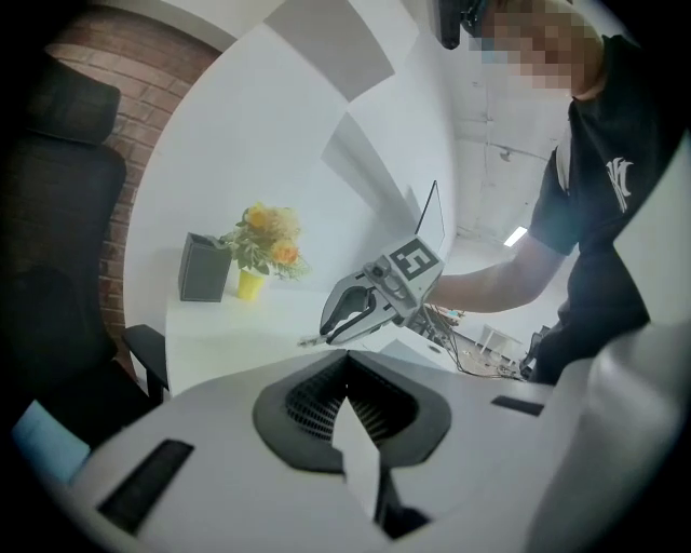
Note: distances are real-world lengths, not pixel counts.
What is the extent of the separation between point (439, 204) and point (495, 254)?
447.7cm

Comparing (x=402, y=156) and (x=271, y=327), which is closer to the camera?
(x=271, y=327)

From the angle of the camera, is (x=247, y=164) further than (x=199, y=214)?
Yes

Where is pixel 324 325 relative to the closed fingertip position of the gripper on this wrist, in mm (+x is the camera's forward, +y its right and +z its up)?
(110, -35, -20)

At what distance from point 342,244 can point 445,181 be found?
6.020 ft

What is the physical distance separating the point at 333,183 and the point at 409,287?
2.409 ft

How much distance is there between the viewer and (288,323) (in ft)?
1.221

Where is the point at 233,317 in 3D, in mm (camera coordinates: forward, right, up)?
(293, -229, -92)

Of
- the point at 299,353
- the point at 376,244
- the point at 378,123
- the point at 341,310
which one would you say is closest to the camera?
the point at 341,310

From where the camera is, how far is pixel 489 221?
125.76 inches

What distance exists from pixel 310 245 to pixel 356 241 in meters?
0.383

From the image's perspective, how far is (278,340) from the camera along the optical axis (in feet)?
0.959

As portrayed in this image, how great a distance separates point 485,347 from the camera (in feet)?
11.516

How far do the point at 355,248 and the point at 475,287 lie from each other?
894 mm

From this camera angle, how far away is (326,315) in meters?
0.228

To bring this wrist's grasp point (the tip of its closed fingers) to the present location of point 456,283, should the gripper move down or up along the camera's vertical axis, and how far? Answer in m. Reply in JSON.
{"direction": "up", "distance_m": 0.033}

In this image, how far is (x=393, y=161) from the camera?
798mm

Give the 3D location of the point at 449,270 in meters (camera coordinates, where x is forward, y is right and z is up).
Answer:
(4.552, 3.292, 0.074)

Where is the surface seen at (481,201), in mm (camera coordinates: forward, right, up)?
(2644, 2864, 1500)

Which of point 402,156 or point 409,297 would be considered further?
point 402,156

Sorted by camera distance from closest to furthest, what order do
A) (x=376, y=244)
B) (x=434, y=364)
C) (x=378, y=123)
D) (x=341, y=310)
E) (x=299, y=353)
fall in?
(x=341, y=310) → (x=299, y=353) → (x=434, y=364) → (x=378, y=123) → (x=376, y=244)

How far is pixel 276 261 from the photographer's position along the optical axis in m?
0.248

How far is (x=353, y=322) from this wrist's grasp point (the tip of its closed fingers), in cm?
10.9

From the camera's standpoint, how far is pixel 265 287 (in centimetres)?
50.4

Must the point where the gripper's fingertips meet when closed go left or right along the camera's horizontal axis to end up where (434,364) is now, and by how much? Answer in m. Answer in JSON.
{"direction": "right", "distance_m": 0.283}

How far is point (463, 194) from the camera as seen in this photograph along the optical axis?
2.767 meters

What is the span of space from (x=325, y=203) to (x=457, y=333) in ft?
17.399
